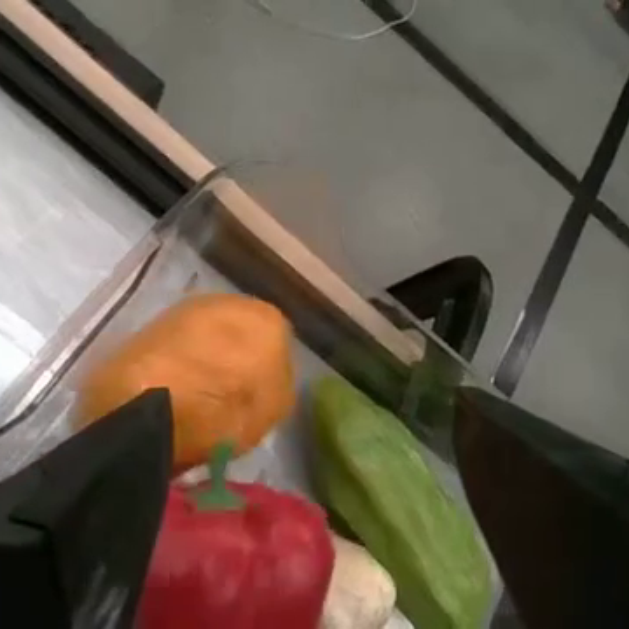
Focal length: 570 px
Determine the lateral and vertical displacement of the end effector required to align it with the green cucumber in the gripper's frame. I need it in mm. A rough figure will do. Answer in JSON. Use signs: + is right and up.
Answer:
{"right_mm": 42, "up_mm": -96}
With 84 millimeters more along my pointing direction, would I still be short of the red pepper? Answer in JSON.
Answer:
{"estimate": false}
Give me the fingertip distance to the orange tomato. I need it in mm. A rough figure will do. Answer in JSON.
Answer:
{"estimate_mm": 97}
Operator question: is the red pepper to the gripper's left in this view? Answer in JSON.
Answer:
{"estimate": true}
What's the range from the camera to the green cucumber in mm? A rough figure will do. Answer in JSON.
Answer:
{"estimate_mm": 234}
